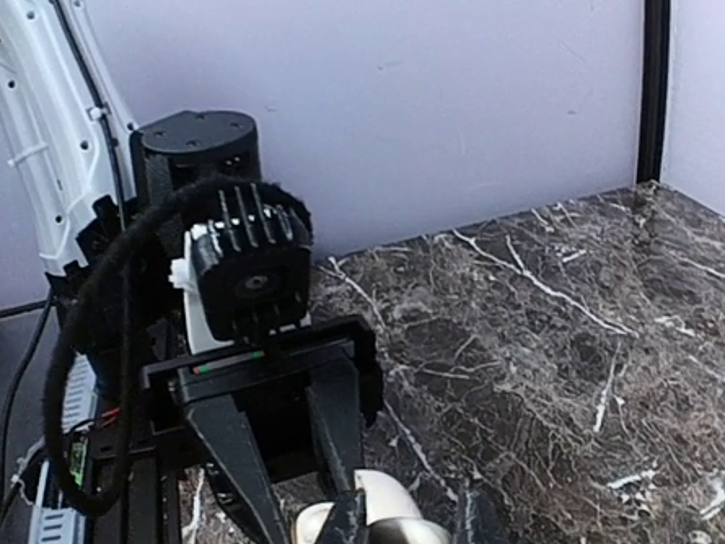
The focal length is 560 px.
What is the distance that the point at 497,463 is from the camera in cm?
39.0

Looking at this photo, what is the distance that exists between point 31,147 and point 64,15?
0.111 meters

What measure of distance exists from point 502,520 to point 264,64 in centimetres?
52.9

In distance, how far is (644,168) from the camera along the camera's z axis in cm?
80.7

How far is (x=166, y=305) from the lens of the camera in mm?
316

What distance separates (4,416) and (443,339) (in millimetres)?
445

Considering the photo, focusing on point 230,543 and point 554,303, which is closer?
point 230,543

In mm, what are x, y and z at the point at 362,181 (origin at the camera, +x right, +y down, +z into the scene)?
(0, -116, 714)

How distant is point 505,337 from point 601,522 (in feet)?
0.708

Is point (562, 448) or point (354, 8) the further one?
point (354, 8)

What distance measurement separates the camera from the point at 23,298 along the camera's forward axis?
661mm

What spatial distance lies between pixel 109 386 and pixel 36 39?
0.311 m

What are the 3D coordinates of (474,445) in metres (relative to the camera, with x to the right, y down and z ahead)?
(0.084, 0.133, 0.408)

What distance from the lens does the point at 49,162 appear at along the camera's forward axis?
0.369m

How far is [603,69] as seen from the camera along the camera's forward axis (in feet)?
2.395

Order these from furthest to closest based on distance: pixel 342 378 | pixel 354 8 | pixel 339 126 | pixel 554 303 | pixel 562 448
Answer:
pixel 339 126, pixel 354 8, pixel 554 303, pixel 562 448, pixel 342 378

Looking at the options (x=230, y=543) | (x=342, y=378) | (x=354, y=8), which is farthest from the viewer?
(x=354, y=8)

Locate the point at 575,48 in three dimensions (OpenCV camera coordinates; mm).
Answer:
(299, -314, 703)

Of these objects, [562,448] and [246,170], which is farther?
[562,448]

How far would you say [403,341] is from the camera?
0.531 meters

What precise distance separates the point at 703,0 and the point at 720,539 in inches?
26.76

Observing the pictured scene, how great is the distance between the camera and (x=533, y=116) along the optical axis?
29.03 inches

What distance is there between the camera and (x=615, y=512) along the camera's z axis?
1.091ft
